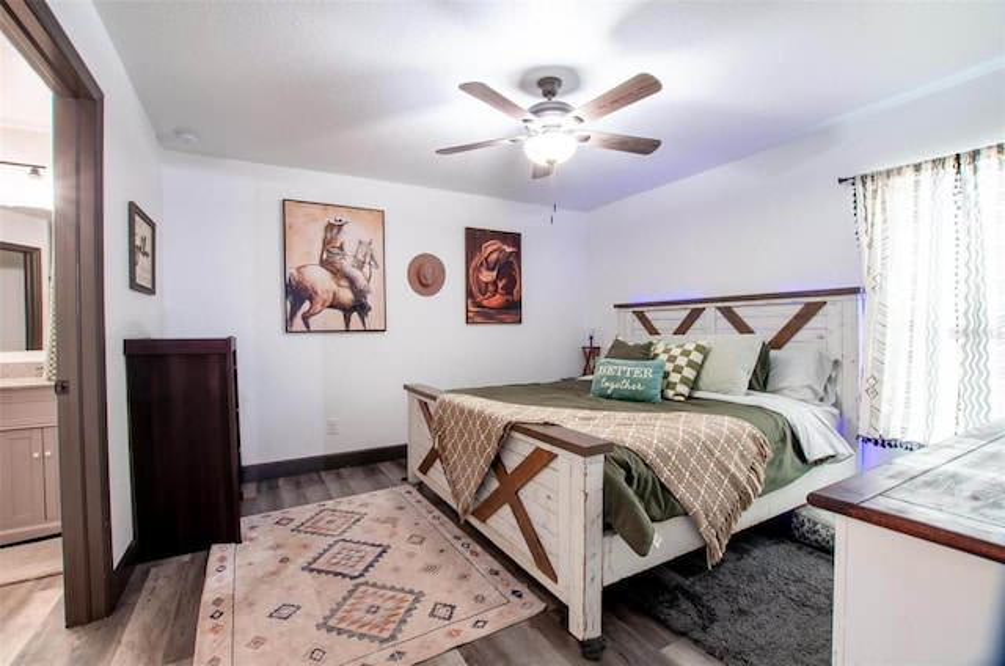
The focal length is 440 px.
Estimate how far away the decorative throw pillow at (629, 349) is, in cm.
322.1
